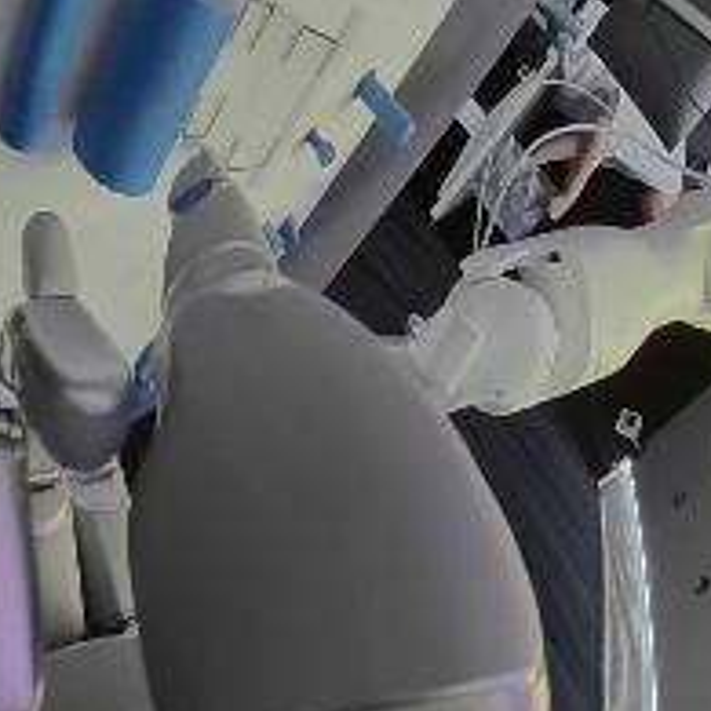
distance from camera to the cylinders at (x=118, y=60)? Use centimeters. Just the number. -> 12.2
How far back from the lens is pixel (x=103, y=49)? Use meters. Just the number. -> 0.127
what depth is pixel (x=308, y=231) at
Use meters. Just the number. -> 0.513
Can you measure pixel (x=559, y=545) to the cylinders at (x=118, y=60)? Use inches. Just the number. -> 99.1
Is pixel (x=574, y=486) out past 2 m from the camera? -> yes
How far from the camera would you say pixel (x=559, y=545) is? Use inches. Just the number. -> 89.5
